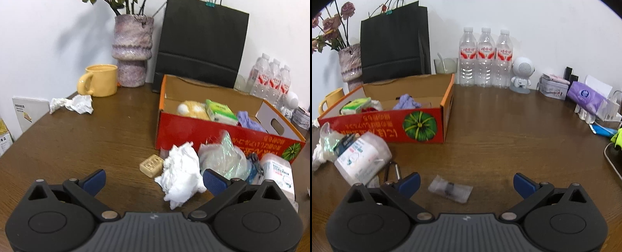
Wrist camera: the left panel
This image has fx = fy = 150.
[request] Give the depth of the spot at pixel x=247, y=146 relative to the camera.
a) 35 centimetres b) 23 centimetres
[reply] b
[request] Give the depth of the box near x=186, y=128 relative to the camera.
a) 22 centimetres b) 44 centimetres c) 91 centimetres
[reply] a
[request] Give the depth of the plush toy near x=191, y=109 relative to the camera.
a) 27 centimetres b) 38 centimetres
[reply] a
